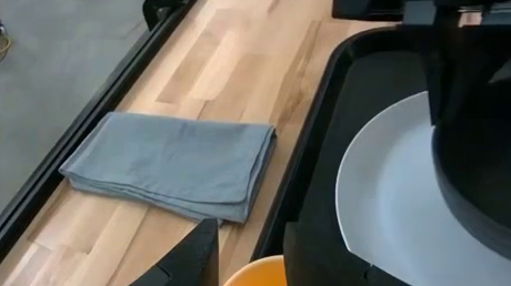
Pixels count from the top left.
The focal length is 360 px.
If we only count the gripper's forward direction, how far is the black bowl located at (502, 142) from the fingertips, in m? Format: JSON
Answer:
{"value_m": 0.161}
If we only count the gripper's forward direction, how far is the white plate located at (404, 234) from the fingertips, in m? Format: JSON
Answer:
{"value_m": 0.161}
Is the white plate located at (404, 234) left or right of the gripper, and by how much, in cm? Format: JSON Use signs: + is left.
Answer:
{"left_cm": -14.1}
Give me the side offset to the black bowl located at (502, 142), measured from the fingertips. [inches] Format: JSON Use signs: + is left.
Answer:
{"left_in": -7.9}
